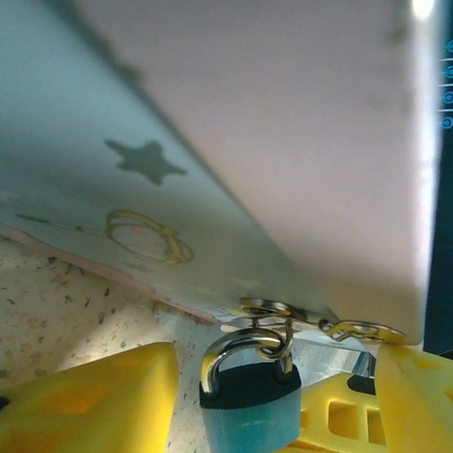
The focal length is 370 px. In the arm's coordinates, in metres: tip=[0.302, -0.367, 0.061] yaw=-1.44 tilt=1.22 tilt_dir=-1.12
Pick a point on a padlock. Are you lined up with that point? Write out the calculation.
Padlock: pixel (248, 401)
Where the gripper would land if lowered vertically: (265, 358)
Gap right in the picture ≈ -0.008 m
Gap up in the picture ≈ -0.007 m
Picture right, in the arm's axes = (cos(yaw), sin(yaw)) = (cos(-1.44), sin(-1.44)) = (0.130, -0.991)
Picture up, in the arm's axes = (-sin(yaw), cos(yaw)) = (0.991, 0.130)
Move = gap right × picture right + gap up × picture up = -0.008 × (0.130, -0.991) + (-0.007) × (0.991, 0.130) = (-0.008, 0.007) m
Goal = tip + move = (0.302, -0.367) + (-0.008, 0.007) = (0.294, -0.360) m
Distance to move = √((-0.008)² + 0.007²) = 0.011 m
Lined up (within 0.02 m)? 0.011 < 0.02, so yes
